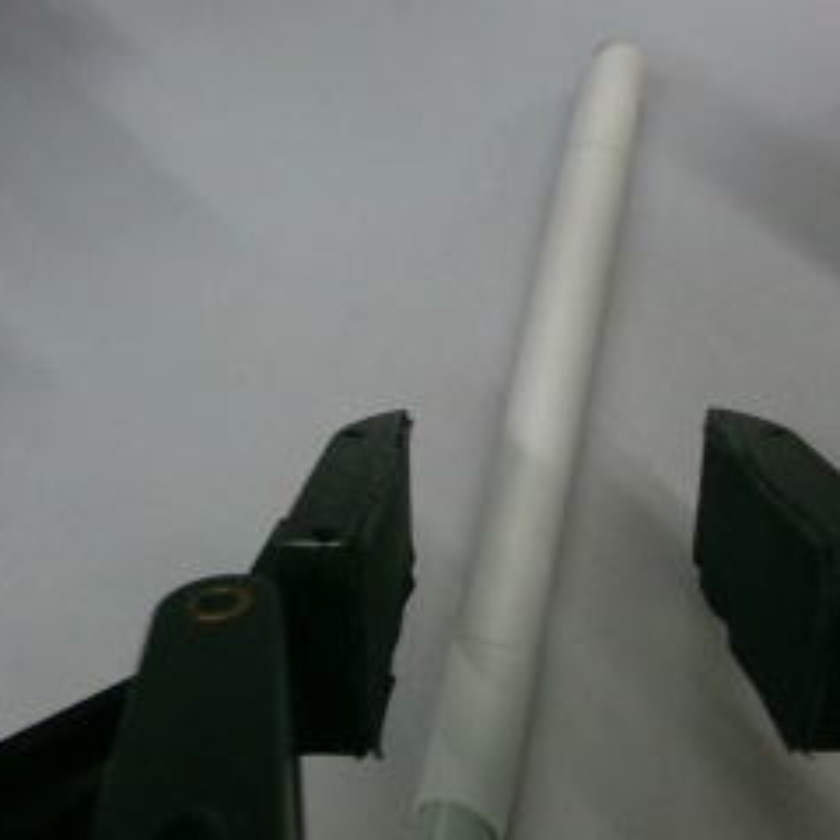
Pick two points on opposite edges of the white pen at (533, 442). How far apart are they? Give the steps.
Real size ≈ 1.2 cm
Edges: (502, 436), (574, 451)
Size in the image = sqrt((574 - 502)^2 + (451 - 436)^2) = 74 px
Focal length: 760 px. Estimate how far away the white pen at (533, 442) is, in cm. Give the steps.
Depth = focal length * real size / size in the image = 760 * 1.2 / 74 = 12.3 cm
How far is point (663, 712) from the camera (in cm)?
11.0
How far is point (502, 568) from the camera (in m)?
0.118
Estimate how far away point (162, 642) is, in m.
0.060
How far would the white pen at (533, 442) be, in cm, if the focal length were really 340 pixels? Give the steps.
Depth = focal length * real size / size in the image = 340 * 1.2 / 74 = 5.5 cm
